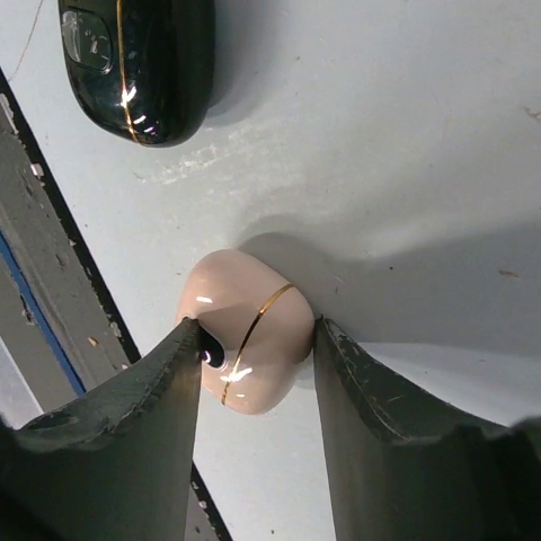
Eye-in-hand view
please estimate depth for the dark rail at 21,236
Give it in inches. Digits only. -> 9.0
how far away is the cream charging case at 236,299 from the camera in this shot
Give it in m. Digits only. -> 0.141
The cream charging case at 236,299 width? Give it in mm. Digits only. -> 42
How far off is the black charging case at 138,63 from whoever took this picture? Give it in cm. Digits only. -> 11.7
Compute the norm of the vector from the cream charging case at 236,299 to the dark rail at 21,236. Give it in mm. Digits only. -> 140
